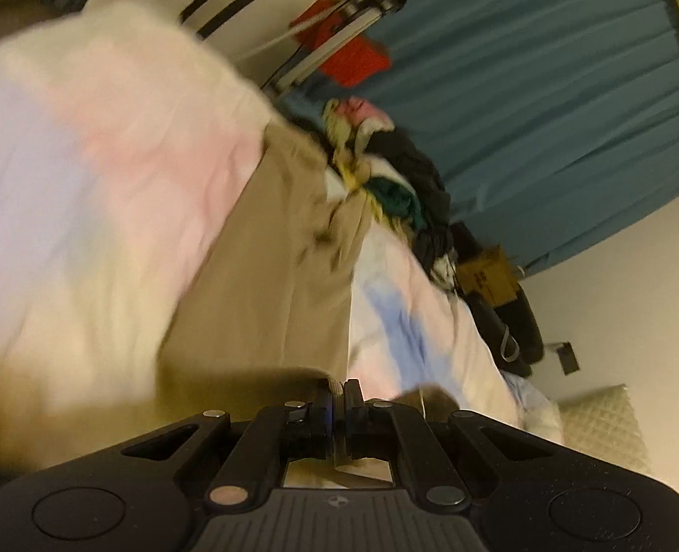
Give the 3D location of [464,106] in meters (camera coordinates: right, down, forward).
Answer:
(0.565, -0.779, 1.489)

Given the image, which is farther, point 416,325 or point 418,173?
point 418,173

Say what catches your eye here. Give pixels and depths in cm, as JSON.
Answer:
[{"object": "pastel duvet", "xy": [63, 162], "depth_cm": 26.2}]

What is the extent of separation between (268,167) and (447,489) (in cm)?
51.1

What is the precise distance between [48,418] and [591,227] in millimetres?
2421

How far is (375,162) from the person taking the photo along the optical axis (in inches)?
50.36

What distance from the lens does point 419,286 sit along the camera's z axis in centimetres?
79.5

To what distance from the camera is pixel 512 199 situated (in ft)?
5.85

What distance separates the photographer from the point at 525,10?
1129 mm

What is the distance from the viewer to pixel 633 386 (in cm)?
129.6

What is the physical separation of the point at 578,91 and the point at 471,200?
822mm

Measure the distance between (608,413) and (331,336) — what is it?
4.957 feet

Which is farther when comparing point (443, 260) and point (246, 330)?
point (443, 260)

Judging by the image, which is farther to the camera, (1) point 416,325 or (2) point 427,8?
(2) point 427,8

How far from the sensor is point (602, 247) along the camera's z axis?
1849 millimetres

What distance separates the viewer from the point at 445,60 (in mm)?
1352

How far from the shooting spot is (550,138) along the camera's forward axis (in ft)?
4.94

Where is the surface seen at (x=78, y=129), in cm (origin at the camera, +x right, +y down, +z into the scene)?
(-26.6, -15.6, 28.6)
